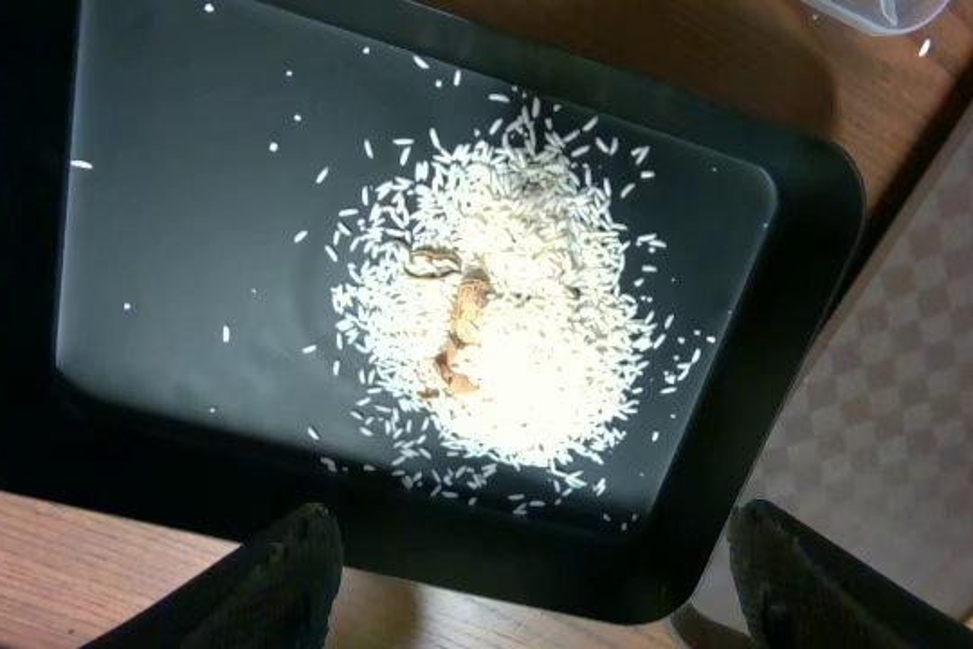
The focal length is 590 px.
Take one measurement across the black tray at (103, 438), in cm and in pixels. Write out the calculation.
Real span ≈ 27.0 cm
Edges: (15, 203), (793, 376)
Span in the image = sqrt((793 - 15)^2 + (376 - 203)^2) = 797 px
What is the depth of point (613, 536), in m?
0.257
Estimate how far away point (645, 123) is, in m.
0.203
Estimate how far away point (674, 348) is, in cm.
23.2
